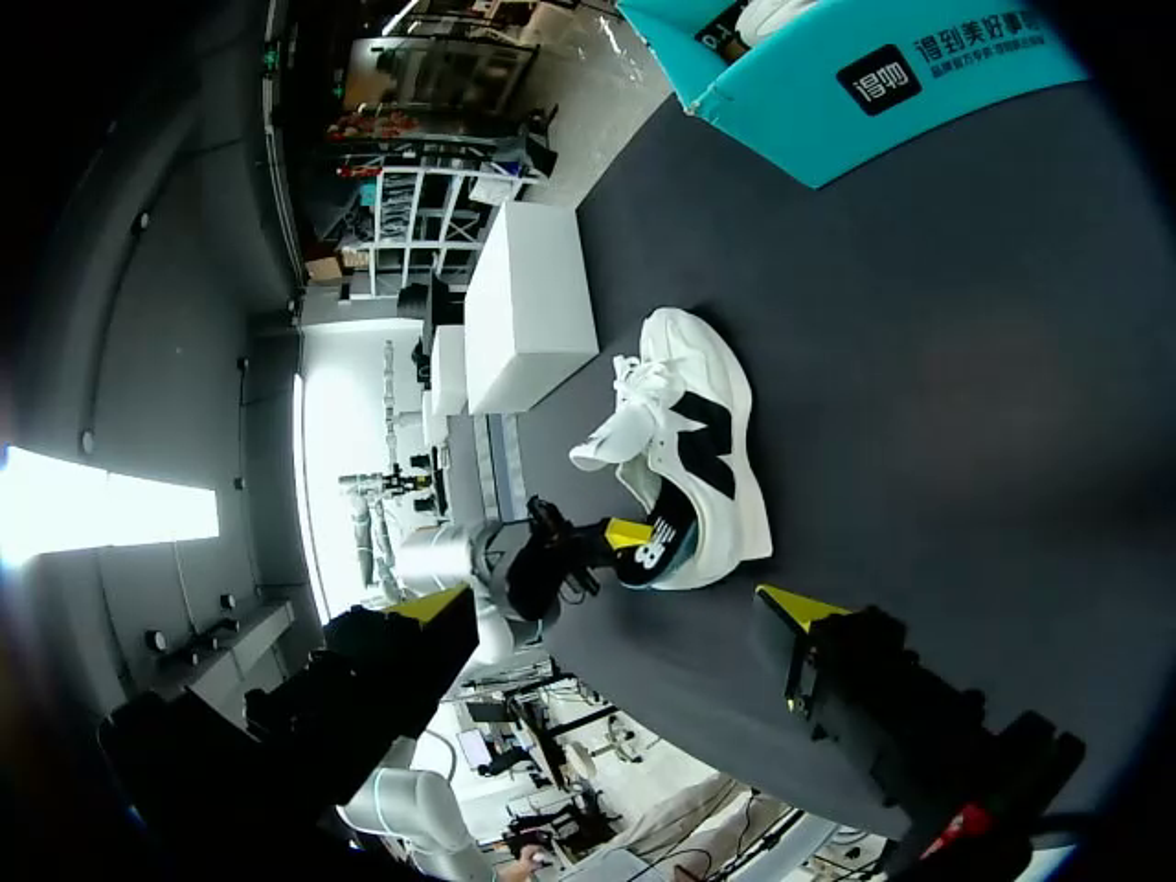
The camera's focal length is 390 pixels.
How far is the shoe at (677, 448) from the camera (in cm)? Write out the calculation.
Actual size ~ 16.4 cm
Endpoints: (574, 462), (745, 439)
Size in the image = sqrt((745 - 574)**2 + (462 - 439)**2) = 173 px
Depth = focal length * actual size / size in the image = 390 * 16.4 / 173 = 37.0 cm
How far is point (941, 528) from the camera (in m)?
0.207
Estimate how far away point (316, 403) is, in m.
3.757
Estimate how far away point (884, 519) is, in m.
0.251
